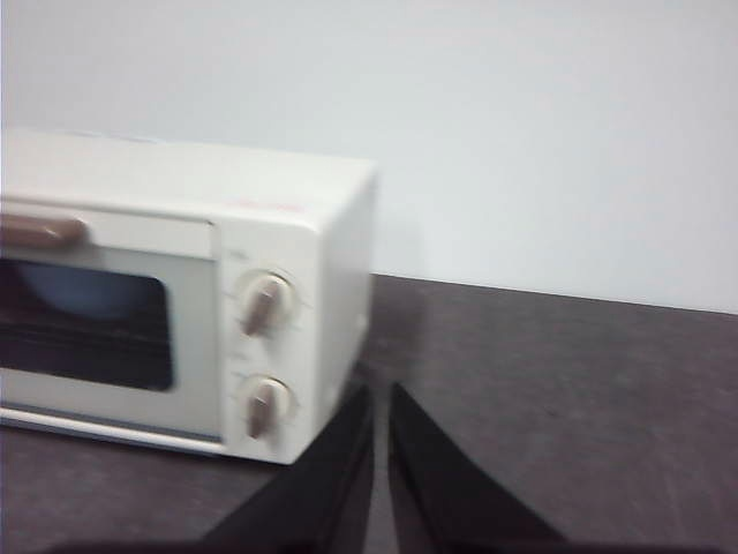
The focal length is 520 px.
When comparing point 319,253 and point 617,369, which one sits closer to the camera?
point 319,253

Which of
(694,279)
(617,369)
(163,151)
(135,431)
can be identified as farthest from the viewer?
(694,279)

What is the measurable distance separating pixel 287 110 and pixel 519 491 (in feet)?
1.723

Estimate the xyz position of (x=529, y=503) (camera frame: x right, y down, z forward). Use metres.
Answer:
(0.111, 0.168, 0.384)

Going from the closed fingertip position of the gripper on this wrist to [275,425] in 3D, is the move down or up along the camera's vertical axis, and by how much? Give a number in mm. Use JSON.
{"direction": "down", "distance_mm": 71}

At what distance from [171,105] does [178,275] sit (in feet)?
1.507

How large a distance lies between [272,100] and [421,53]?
0.653 feet

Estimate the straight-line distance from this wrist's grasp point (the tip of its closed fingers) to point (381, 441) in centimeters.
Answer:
32.7

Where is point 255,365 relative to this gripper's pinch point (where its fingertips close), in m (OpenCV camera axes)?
(-0.080, 0.028, 0.211)

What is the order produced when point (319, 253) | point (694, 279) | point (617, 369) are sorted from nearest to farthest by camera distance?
point (319, 253) < point (617, 369) < point (694, 279)

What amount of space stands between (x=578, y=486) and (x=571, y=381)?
15.4 centimetres

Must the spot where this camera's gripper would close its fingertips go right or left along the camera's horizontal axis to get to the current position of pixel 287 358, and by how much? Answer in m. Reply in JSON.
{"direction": "left", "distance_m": 0.058}

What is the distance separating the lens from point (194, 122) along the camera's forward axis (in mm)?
698

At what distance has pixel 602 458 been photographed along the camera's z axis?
0.435 metres

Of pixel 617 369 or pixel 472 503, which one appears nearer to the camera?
pixel 472 503

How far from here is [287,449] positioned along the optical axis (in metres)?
0.357

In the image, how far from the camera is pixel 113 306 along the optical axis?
33.8 cm

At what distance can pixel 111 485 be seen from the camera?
1.206 ft

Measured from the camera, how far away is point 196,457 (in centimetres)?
40.0

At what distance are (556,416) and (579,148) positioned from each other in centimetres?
35.1

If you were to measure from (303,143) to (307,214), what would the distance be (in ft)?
1.368

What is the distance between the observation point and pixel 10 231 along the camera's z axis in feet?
0.960

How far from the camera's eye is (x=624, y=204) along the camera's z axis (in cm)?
67.8

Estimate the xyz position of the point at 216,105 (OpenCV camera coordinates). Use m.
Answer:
(-0.213, -0.223, 0.686)

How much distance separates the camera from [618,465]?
0.429 metres

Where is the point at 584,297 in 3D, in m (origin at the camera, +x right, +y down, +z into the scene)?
(0.292, 0.031, 0.741)

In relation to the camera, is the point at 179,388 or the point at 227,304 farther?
the point at 179,388
